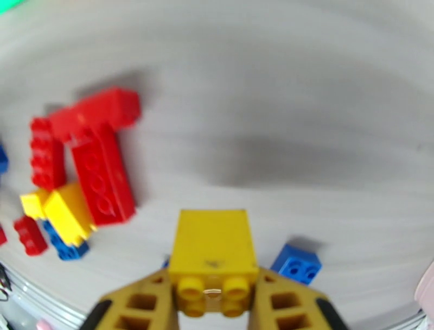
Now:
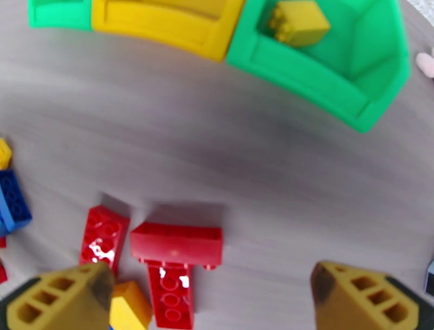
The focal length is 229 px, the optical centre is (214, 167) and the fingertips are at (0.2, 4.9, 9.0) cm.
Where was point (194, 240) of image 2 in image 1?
[95, 98]
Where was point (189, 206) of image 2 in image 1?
[107, 82]
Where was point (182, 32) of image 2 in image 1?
out of view
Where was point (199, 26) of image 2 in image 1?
out of view
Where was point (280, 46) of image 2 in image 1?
out of view
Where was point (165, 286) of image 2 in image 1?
[89, 167]
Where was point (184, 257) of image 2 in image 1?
[90, 120]
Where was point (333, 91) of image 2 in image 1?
out of view
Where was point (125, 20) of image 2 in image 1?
out of view
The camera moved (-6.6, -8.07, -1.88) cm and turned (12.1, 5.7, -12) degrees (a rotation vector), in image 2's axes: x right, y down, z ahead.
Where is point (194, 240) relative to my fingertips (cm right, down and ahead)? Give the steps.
In image 1: (95, 98)
Lens distortion: too large to triangulate
Depth by eye ≈ 14.2 cm
Right of the camera ≈ -1.3 cm
Down from the camera ≈ 4.8 cm
From the fingertips = (right, down, depth) - fingertips = (-1.3, 4.8, 14.2) - (0.2, 4.9, 9.0) = (-1.5, -0.1, 5.2) cm
Between the fingers? no
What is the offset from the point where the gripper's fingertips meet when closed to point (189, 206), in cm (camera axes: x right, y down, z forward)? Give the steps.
In image 1: (107, 82)
Lens distortion: too large to triangulate
Depth by eye ≈ 17.3 cm
Right of the camera = (x - centre x) × depth / focal length = (189 - 214) × 17.3 / 229 = -1.9 cm
Down from the camera = (y - centre y) × depth / focal length = (206 - 167) × 17.3 / 229 = 2.9 cm
From the fingertips = (right, down, depth) - fingertips = (-1.9, 2.9, 17.3) - (0.2, 4.9, 9.0) = (-2.1, -2.0, 8.3) cm
Between the fingers? no
